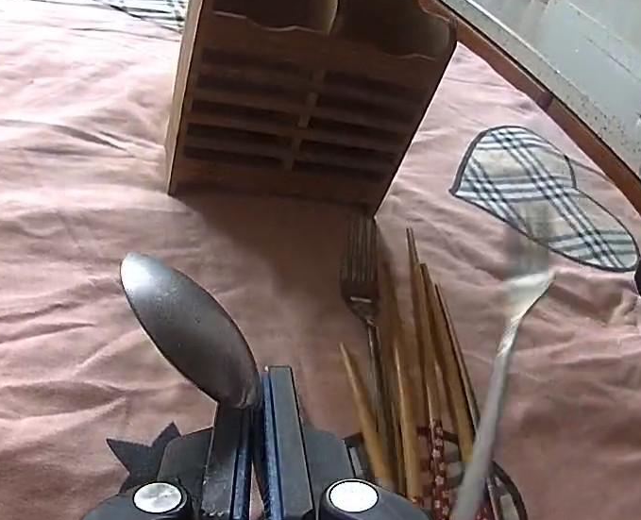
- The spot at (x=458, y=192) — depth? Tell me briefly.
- In camera coordinates, the spot at (x=458, y=192) has a depth of 45.3 centimetres.
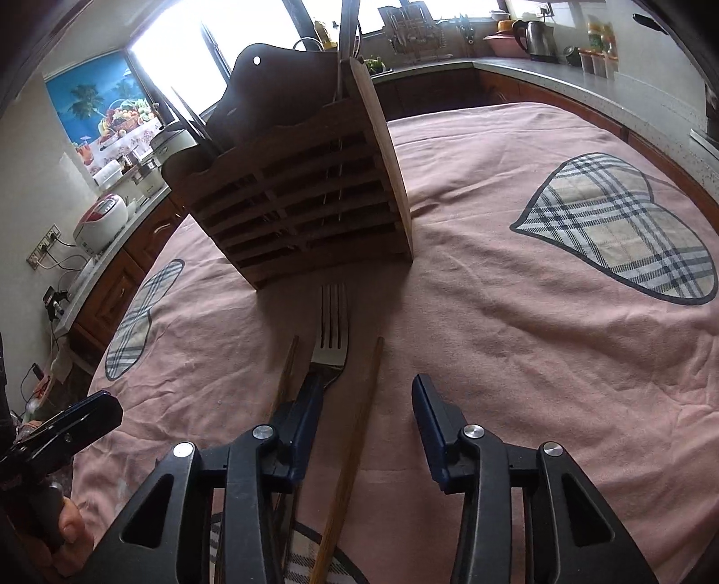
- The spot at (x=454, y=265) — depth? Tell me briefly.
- In camera coordinates, the spot at (x=454, y=265) has a depth of 17.4 centimetres.
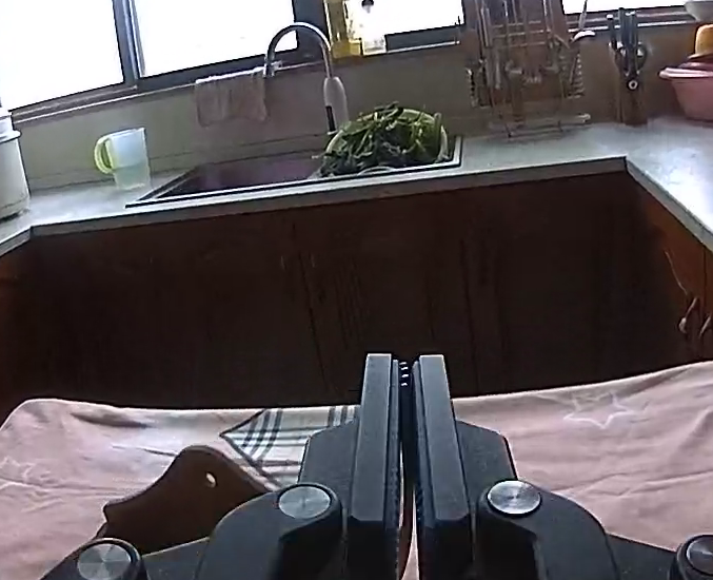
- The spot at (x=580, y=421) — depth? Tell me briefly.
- In camera coordinates, the spot at (x=580, y=421) has a depth of 53.6 centimetres.
